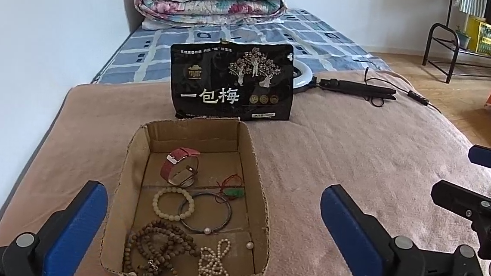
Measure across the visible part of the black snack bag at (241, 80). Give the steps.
Real size ≈ 23.4 cm
Endpoints: (171, 79), (292, 82)
Size in the image = √((292 - 171)² + (82 - 79)²) = 121 px
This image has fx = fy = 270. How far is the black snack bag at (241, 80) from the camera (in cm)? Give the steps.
Depth = focal length × real size / size in the image = 270 × 23.4 / 121 = 52.2 cm
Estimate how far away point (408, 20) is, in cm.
166.6
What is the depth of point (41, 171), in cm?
40.3
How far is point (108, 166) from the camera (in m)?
0.422
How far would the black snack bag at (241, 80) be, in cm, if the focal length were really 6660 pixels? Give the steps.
Depth = focal length × real size / size in the image = 6660 × 23.4 / 121 = 1288.0 cm
